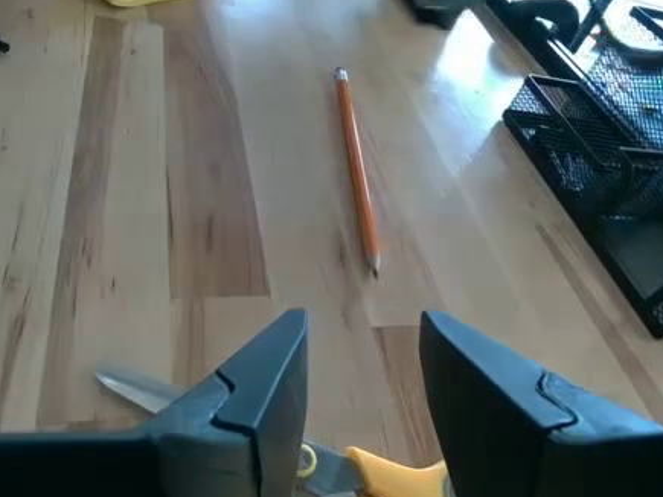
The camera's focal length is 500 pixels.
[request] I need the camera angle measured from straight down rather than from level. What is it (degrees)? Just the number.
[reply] 44
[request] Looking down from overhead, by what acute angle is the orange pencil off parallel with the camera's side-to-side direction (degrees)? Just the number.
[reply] 85
